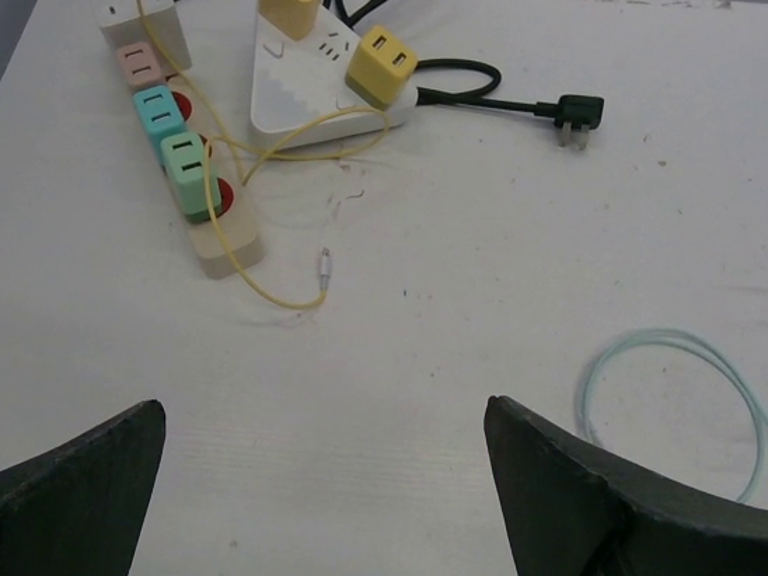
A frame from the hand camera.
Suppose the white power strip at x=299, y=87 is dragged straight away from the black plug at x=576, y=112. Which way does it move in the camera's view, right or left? Left
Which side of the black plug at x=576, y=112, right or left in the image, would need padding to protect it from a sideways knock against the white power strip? Left
